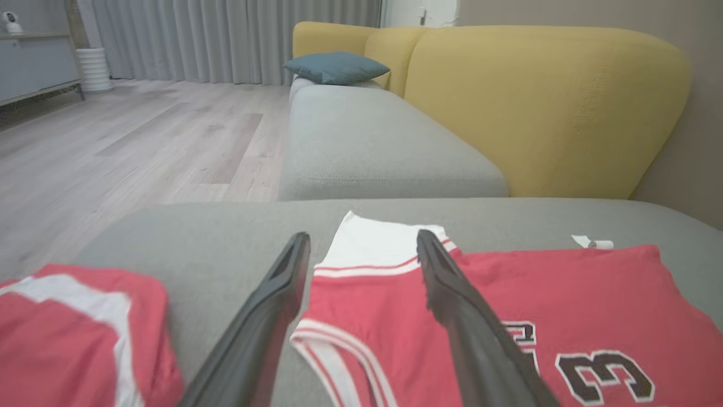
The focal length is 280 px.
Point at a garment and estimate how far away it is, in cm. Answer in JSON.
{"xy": [621, 345], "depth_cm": 24.0}
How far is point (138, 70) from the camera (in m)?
3.007
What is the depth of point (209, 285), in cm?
27.1
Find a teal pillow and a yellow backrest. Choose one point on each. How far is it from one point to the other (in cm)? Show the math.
Teal pillow: pixel (332, 68), depth ≈ 151.4 cm
Yellow backrest: pixel (561, 96), depth ≈ 59.1 cm
Gap across the image ≈ 81.6 cm
Depth gap = 151.4 - 59.1 = 92.3 cm
Distance = √(gap across the image² + depth gap²) = √(81.6² + 92.3²) = 123.2 cm
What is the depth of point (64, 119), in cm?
173.9
